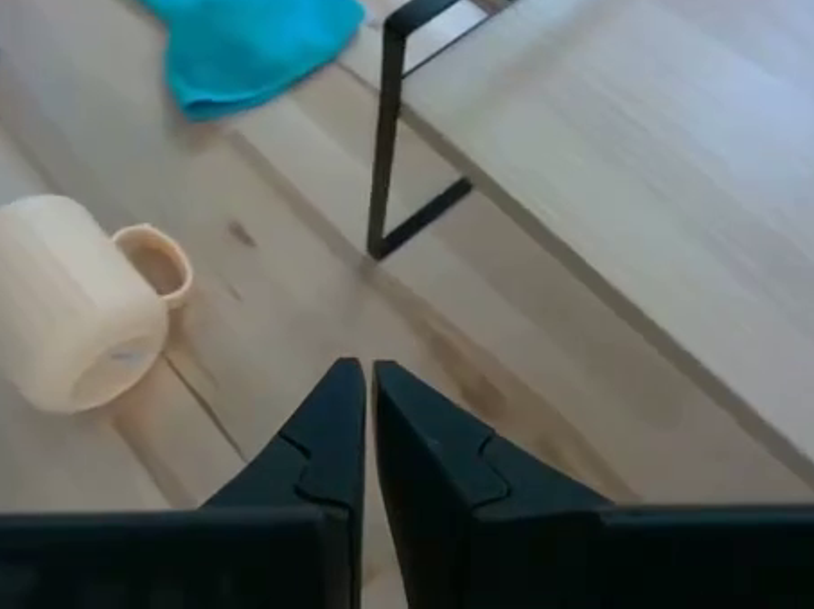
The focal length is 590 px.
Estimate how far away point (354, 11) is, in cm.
43.6
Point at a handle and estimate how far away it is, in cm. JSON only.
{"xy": [141, 234], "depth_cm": 36.3}
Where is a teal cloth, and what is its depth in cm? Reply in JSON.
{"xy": [261, 24], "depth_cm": 41.2}
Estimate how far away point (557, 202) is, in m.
0.208
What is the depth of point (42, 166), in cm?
40.1
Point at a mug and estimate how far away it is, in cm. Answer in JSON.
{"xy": [61, 309], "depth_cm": 27.0}
